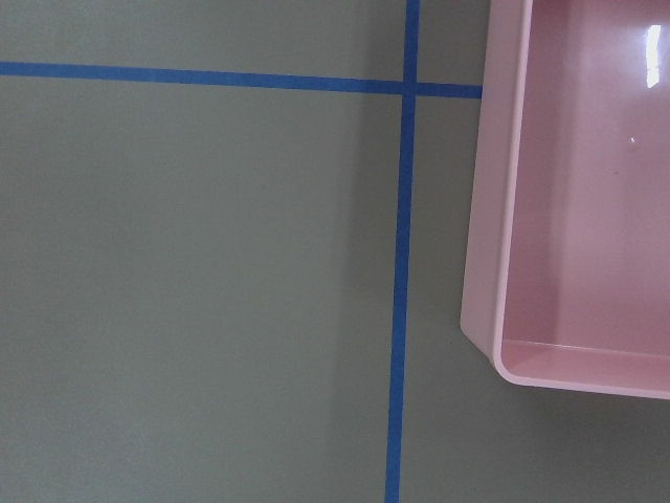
The spot at pixel 327,347 is at a depth of 35 cm.
In the real scene, the spot at pixel 514,189 and the spot at pixel 162,201 are separated by 24 cm, point to point.
Between the spot at pixel 257,469 and the spot at pixel 573,56, the distance is 38 cm.
Depth-wise, of the spot at pixel 514,189 and the spot at pixel 573,56, the nearer is the spot at pixel 514,189.
The range from the camera to the spot at pixel 616,260 is 35 cm.
The estimated depth of the spot at pixel 162,201 from the camera is 35 cm.
From the lens, the spot at pixel 584,70 is about 35 cm away.
